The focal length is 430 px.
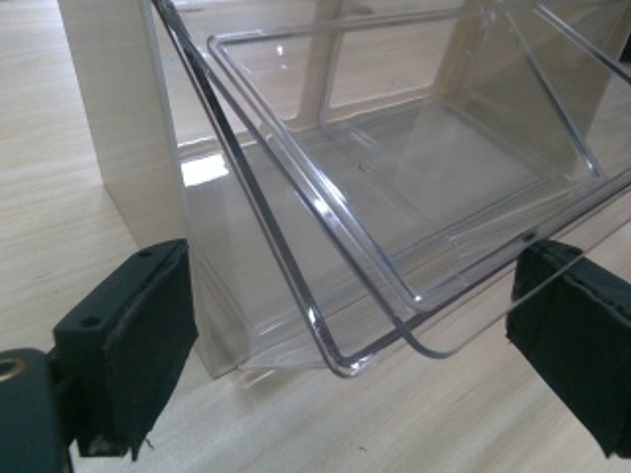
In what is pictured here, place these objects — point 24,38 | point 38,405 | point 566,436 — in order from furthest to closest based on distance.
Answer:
1. point 24,38
2. point 566,436
3. point 38,405

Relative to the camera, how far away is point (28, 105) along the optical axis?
25.6cm

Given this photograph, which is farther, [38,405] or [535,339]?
[535,339]

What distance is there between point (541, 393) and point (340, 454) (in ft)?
0.298

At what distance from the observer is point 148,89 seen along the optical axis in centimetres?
11.5

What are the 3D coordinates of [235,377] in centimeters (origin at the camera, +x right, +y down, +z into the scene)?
(-3.0, 5.4, 16.2)

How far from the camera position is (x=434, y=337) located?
0.623ft

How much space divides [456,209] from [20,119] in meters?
0.260

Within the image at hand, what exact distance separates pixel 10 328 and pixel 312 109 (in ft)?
0.663

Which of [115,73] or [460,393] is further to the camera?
[460,393]

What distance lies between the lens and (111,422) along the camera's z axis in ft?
0.215

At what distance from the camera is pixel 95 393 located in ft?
0.211

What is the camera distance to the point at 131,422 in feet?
0.227

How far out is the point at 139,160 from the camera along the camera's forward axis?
137 millimetres

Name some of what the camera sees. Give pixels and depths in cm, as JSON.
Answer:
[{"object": "drawer", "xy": [442, 168], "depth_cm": 27.6}]

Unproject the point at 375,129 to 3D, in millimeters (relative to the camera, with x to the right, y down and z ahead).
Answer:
(41, -73, 293)

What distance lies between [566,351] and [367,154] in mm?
206

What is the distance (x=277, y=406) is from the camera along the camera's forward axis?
0.516 feet
